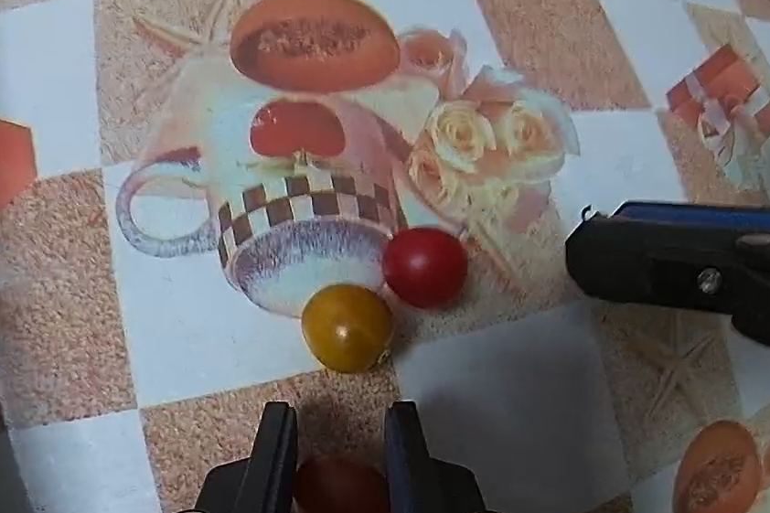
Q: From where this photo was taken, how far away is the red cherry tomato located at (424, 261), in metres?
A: Approx. 0.138m.
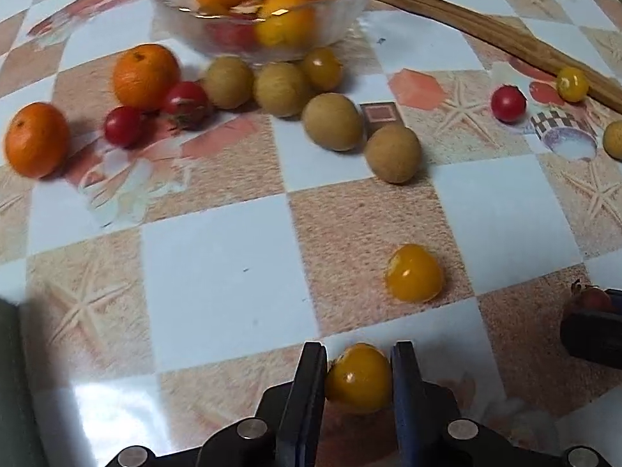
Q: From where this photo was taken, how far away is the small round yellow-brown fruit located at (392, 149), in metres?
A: Approx. 0.158m.
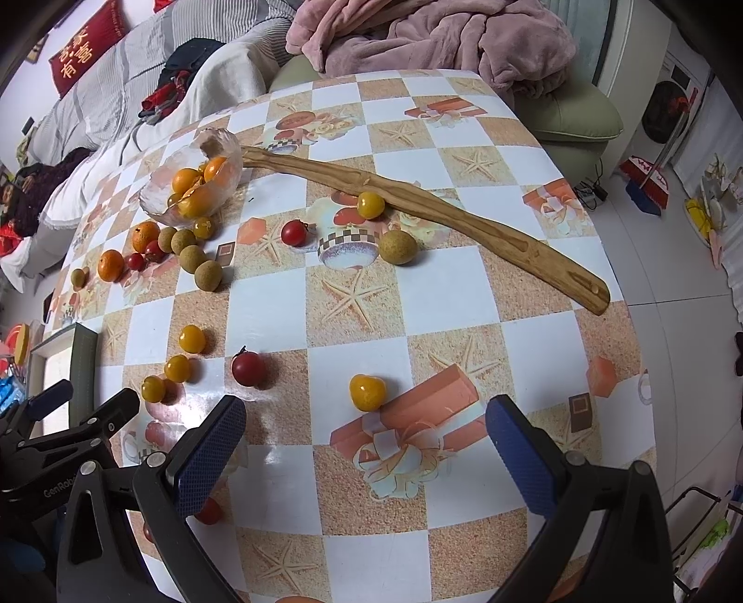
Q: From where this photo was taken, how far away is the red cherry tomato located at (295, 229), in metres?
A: Approx. 0.209m.
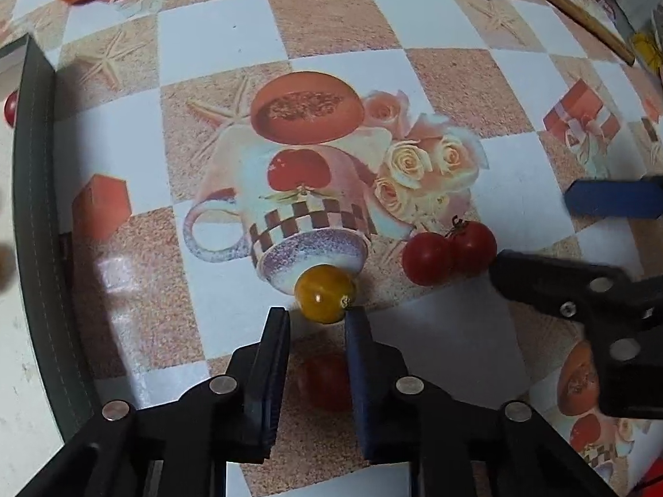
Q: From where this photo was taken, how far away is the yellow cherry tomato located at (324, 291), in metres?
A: Approx. 0.121m.
